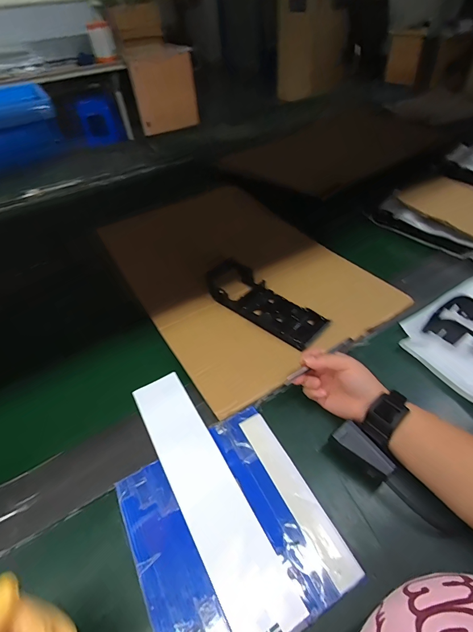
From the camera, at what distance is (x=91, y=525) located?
362 millimetres

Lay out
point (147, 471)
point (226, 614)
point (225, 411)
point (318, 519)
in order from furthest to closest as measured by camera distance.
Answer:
point (225, 411)
point (147, 471)
point (318, 519)
point (226, 614)

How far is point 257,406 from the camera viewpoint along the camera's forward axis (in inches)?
17.72

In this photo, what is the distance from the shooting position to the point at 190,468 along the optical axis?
39.2cm

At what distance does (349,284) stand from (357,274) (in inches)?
1.21

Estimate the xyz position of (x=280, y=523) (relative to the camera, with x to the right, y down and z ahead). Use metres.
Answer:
(0.047, 0.219, 0.349)

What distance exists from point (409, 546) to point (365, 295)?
16.61 inches

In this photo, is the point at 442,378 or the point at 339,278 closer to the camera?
the point at 442,378

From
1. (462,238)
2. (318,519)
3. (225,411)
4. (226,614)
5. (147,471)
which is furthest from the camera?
(462,238)

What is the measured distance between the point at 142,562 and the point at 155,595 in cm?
3.1

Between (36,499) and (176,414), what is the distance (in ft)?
0.608

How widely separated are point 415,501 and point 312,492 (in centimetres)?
10.8

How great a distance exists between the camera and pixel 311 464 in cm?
39.5

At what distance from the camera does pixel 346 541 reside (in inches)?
13.38

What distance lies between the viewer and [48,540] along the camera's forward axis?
0.356m

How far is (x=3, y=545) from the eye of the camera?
35.4cm

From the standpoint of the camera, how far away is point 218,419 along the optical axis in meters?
0.435

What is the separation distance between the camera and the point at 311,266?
0.723m

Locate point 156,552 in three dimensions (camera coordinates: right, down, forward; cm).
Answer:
(-8.1, 24.0, 33.6)

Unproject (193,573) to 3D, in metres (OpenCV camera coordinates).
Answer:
(-0.043, 0.252, 0.324)

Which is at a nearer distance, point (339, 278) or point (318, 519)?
point (318, 519)

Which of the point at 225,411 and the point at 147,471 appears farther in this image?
the point at 225,411

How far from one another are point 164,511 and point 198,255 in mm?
441
